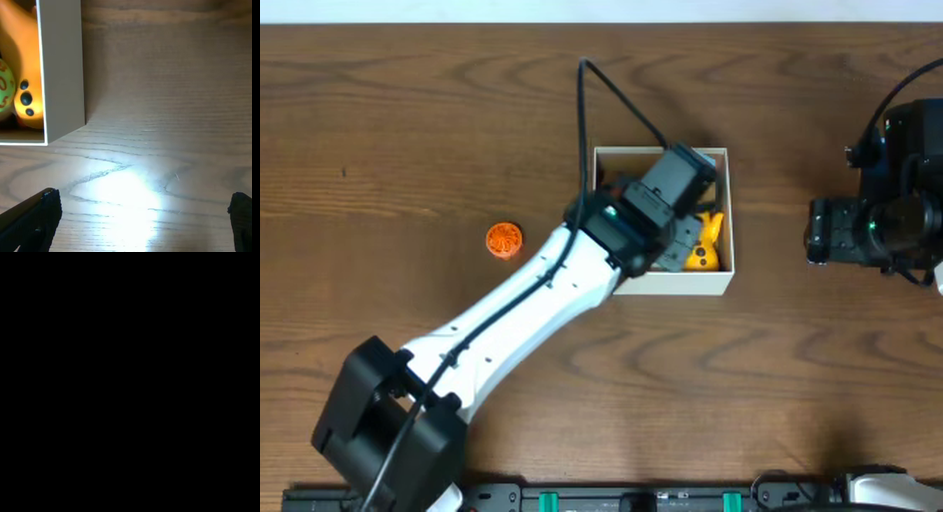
Looking at this photo, what's the depth of point (27, 36)? Give it in cm. Tell me briefly. It's 24.2 cm away.
Looking at this photo, what's the depth of the yellow toy located at (23, 70)? Give it in cm. Tell me briefly. It's 24.8 cm away.
Looking at this photo, what's the depth of the container located at (62, 64)? Give it in cm. Tell me briefly. It's 24.0 cm away.
Looking at this photo, what's the depth of point (14, 60)? Give it in cm. Tell me briefly. It's 25.0 cm away.
Looking at this photo, what's the depth of point (59, 21)? Give it in cm. Tell me briefly. It's 23.2 cm away.
Looking at this photo, what's the depth of point (0, 37)? Give it in cm. Tell me briefly. It's 25.0 cm away.
What's the as-the-crow-flies distance from the container located at (62, 64) to the yellow toy located at (23, 70)? Give it in cm. Tell me briefly. About 4.4 cm.
13 cm — is point (82, 51) closer than that to the camera? nope
